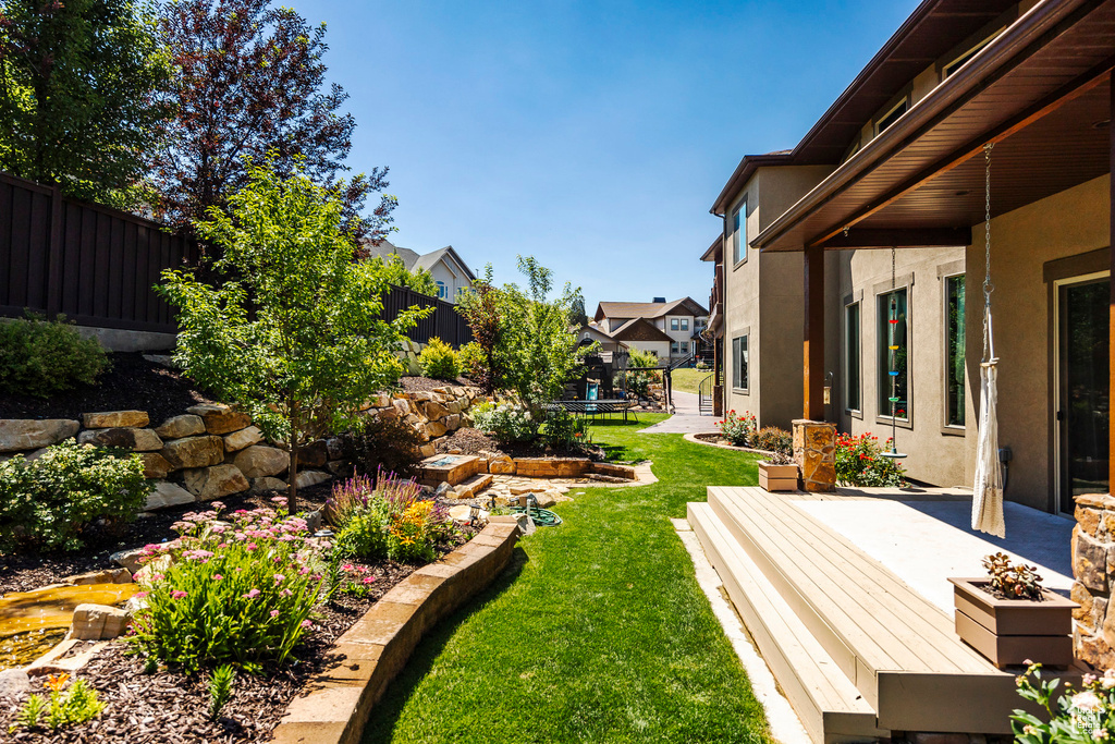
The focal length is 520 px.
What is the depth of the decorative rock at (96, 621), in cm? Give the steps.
Edges: (73, 615), (128, 622)
True size ≈ 29.9 cm
Size in pixels = sqrt((128 - 73)^2 + (622 - 615)^2) = 55 px
Distance from the camera = focal length * true size / size in pixels = 520 * 29.9 / 55 = 282.7 cm
